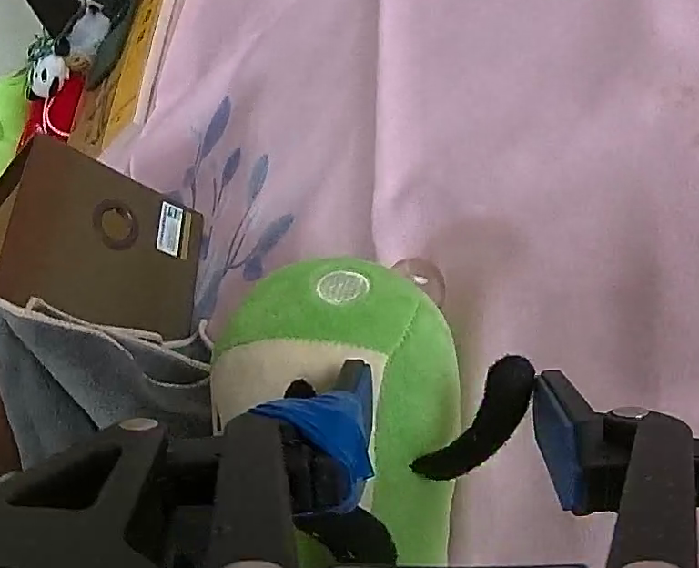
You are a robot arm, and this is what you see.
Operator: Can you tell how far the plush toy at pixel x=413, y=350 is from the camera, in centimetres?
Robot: About 16 cm.
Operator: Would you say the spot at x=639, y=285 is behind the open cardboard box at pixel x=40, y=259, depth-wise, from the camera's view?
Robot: No.
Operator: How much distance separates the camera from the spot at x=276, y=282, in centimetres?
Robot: About 18 cm.
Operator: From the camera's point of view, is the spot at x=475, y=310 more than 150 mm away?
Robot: Yes.
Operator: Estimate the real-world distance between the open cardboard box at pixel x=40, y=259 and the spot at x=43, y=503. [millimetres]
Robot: About 238 mm.
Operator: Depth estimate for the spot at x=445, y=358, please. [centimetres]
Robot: About 17 cm.
